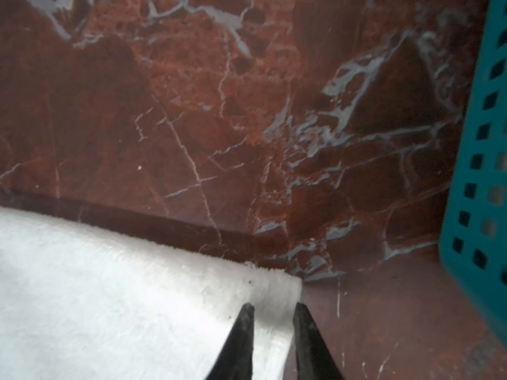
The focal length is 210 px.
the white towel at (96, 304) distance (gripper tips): 9.2 cm
